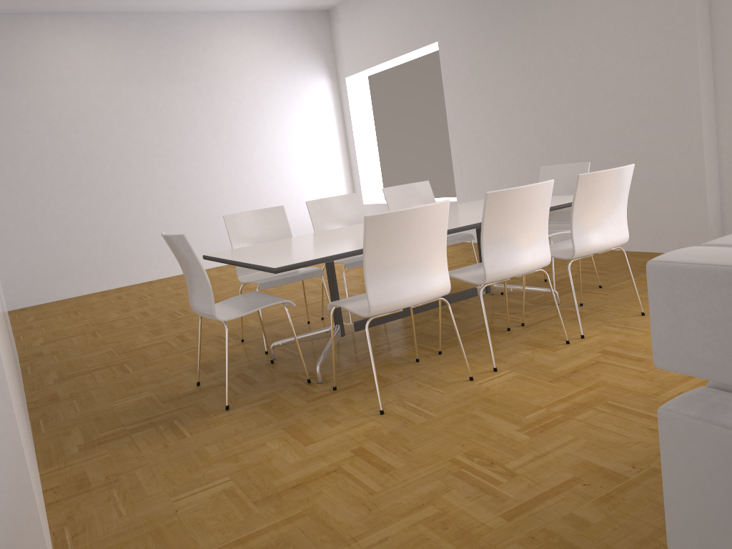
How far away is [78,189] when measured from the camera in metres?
8.06

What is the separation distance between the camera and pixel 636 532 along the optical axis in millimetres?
1829

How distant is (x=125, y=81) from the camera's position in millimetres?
8255

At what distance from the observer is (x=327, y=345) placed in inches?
144

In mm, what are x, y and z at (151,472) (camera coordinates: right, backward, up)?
(-910, -2685, -894)

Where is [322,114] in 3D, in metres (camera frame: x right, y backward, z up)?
(-0.67, -9.71, 2.24)

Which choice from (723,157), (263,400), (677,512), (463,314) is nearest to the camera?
(677,512)

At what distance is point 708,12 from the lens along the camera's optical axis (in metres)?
5.01

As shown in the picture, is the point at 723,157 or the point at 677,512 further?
the point at 723,157

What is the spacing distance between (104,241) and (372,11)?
4.72m

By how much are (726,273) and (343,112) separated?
29.5 ft

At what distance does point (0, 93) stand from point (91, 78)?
105 cm

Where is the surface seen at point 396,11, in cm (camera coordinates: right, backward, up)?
(39, -820, 323)

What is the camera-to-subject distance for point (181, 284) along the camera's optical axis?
7886mm

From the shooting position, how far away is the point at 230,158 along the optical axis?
902 cm

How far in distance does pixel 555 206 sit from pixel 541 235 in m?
0.62

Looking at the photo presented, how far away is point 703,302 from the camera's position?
133cm

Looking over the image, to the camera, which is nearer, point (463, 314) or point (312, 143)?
point (463, 314)

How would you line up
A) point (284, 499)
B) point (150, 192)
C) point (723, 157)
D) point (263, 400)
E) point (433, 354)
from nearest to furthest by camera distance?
1. point (284, 499)
2. point (263, 400)
3. point (433, 354)
4. point (723, 157)
5. point (150, 192)

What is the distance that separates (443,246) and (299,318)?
89.8 inches

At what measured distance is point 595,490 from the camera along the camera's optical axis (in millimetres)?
2072

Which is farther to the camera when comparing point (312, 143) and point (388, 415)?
point (312, 143)

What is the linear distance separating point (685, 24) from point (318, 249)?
3.65 metres
